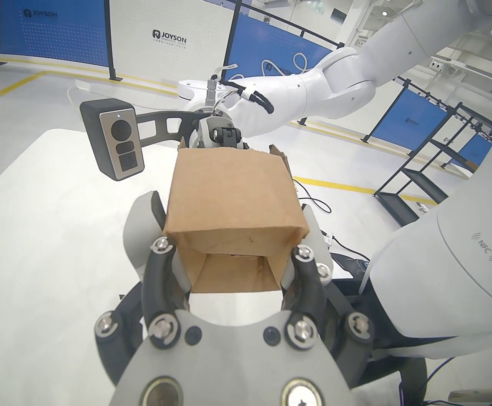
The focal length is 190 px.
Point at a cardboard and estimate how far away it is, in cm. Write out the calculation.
Location: (236, 220)
Edge pixels: (166, 220), (305, 219)
Apparent size = √((305 - 166)² + (220 - 219)²) = 139 px
Physical size ≈ 7.3 cm
Depth = focal length × physical size / apparent size = 190 × 7.3 / 139 = 10.0 cm
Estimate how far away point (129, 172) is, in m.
0.178
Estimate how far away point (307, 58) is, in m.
2.381
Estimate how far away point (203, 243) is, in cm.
9.8
